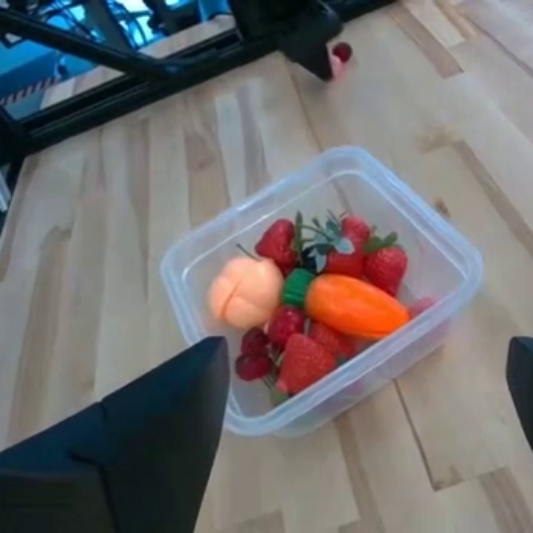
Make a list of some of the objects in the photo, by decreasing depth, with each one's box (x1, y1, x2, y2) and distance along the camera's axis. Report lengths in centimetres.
- red strawberry: [341, 215, 371, 252]; 36.0 cm
- red strawberry: [255, 218, 298, 276]; 35.6 cm
- red strawberry: [365, 246, 408, 296]; 34.2 cm
- peach toy fruit: [208, 257, 284, 330]; 34.1 cm
- red strawberry: [324, 250, 365, 279]; 33.7 cm
- red strawberry: [240, 328, 270, 356]; 33.6 cm
- red strawberry: [267, 305, 305, 347]; 32.3 cm
- red strawberry: [235, 354, 273, 382]; 32.2 cm
- orange toy carrot: [283, 269, 409, 339]; 31.9 cm
- red strawberry: [307, 322, 356, 360]; 31.7 cm
- clear plastic container: [160, 147, 483, 437]; 30.8 cm
- red strawberry: [276, 333, 336, 394]; 28.4 cm

